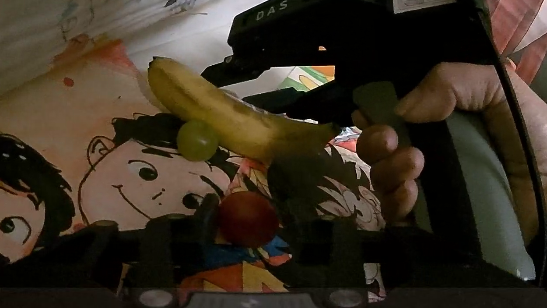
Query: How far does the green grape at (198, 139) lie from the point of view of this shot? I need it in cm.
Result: 19.1 cm
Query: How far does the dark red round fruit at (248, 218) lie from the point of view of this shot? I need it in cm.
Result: 15.0 cm
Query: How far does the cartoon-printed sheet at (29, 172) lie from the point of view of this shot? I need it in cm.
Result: 12.5 cm
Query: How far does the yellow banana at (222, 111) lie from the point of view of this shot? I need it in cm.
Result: 20.5 cm
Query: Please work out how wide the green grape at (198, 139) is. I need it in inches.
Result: 1.0 in
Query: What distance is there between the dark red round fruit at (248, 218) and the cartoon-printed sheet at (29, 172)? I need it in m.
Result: 0.108 m
